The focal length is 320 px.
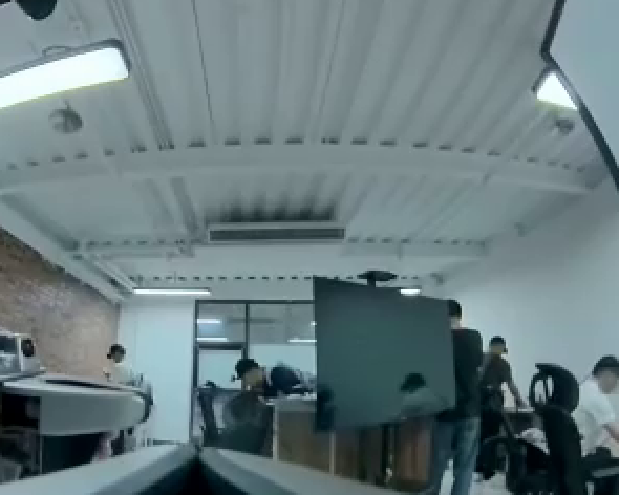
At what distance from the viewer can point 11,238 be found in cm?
216.9

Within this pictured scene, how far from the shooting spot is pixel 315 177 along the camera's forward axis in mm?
2944

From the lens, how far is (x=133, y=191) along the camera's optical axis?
267.9cm

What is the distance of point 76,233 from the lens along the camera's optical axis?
125.39 inches

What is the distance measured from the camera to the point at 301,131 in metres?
2.38

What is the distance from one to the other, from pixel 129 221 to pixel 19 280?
54.15 inches

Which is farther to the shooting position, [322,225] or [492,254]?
[492,254]

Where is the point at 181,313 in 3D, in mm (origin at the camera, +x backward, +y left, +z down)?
(-4254, 1823, 962)

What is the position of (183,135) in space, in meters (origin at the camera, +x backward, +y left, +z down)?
(-2.194, 0.893, -0.868)

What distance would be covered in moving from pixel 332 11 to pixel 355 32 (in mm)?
189

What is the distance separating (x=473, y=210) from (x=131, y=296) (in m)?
4.73

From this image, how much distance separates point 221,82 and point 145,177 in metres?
0.96

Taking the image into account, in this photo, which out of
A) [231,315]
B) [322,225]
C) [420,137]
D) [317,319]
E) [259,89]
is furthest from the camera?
[231,315]

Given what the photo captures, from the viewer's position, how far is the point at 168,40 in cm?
149.6

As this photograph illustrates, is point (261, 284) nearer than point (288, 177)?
No

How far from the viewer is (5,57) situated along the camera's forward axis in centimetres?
114.6

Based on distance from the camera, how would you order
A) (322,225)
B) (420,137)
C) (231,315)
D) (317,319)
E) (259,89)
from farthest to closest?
(231,315)
(322,225)
(420,137)
(259,89)
(317,319)

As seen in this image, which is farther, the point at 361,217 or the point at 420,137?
the point at 361,217

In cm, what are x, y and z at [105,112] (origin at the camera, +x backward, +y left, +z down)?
(-179.8, 132.0, -98.9)

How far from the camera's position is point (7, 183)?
6.264ft

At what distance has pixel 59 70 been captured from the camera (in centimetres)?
104.4

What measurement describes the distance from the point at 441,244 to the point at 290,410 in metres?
3.47

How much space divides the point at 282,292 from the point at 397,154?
260.4 centimetres
